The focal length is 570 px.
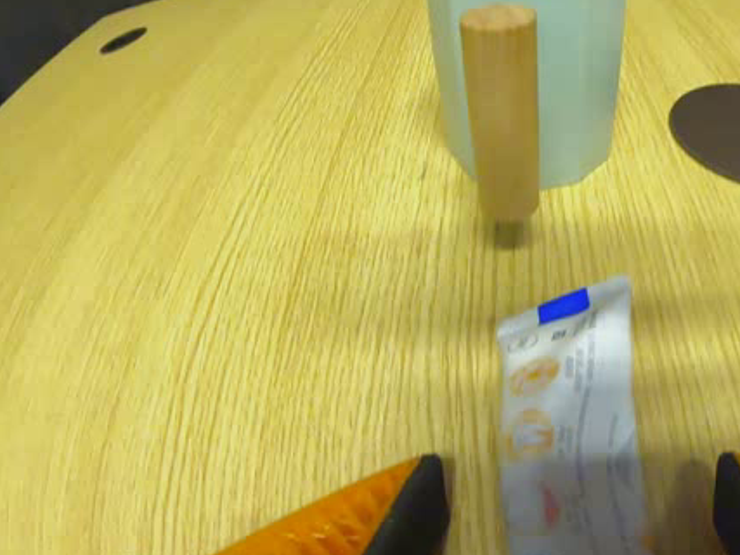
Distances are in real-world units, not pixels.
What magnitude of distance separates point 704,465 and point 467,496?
7.6 centimetres

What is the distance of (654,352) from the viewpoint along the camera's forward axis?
170 millimetres

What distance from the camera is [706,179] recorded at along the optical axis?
0.21m

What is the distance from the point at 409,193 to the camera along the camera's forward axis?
25.4cm

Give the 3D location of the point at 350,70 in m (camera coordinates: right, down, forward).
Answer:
(-0.021, -0.154, 0.352)

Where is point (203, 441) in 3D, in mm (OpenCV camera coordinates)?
(-67, 68, 197)

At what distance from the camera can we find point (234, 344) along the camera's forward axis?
0.729 ft

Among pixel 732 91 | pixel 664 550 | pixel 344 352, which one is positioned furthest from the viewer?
pixel 732 91

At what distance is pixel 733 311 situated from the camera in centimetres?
17.0

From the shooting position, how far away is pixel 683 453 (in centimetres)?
14.5

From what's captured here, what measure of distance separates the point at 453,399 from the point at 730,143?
19.6 centimetres

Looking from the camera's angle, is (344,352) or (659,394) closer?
(659,394)

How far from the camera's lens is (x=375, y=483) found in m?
0.14

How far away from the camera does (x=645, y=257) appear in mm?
197

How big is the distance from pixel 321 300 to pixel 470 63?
0.12 metres

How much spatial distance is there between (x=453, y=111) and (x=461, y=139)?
0.01 m

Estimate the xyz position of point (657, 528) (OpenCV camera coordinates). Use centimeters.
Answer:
(7.8, 8.8, 13.4)

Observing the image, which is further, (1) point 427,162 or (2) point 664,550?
(1) point 427,162

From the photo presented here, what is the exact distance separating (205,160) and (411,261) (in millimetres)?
164

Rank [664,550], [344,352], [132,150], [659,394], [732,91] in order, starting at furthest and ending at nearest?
[132,150] → [732,91] → [344,352] → [659,394] → [664,550]

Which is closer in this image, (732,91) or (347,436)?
(347,436)

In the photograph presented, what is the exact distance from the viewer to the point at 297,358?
210 mm

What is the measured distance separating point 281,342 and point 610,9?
0.623 ft
